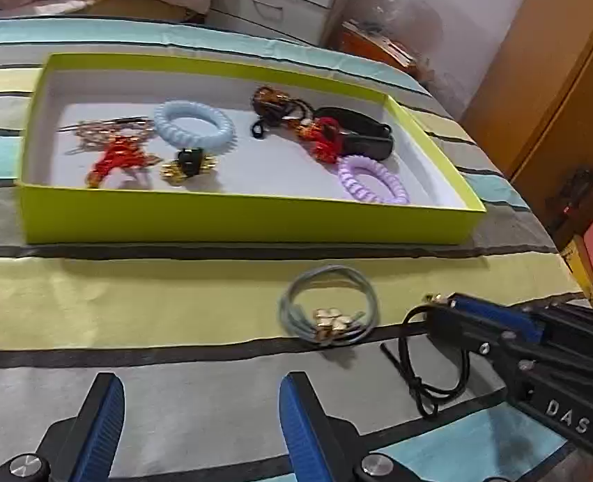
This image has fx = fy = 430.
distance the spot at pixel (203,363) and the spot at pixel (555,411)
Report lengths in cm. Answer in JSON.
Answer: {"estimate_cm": 14.2}
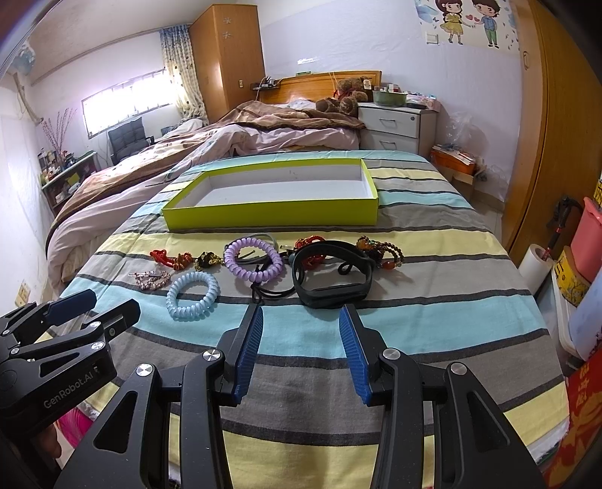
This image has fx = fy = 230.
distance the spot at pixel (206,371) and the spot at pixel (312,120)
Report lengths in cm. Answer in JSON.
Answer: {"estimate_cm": 138.6}
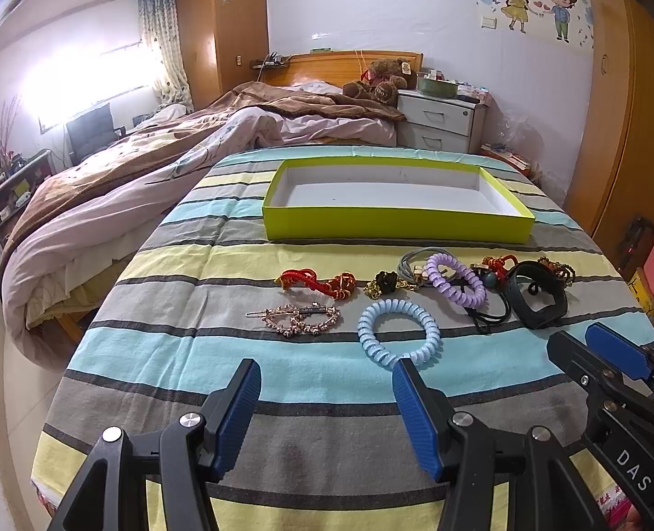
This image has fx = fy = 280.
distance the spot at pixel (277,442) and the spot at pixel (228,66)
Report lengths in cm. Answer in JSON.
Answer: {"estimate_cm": 263.5}
